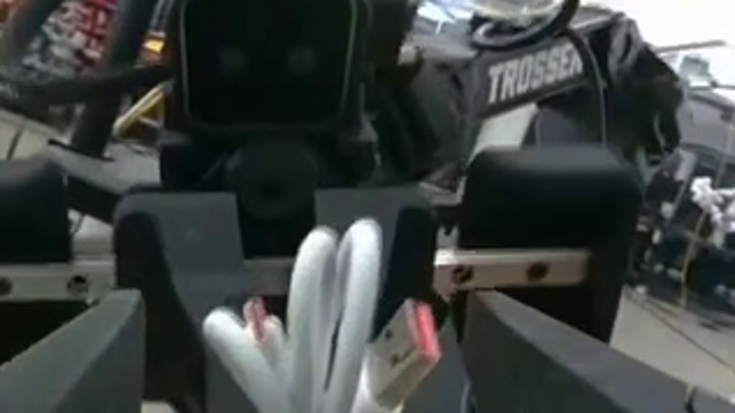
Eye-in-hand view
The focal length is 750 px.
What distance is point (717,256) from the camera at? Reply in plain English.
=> In camera coordinates, point (717,256) has a depth of 508.6 centimeters.
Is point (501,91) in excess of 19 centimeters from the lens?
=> Yes.
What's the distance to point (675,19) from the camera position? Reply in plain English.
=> Seen from the camera, point (675,19) lies at a depth of 475.7 centimeters.
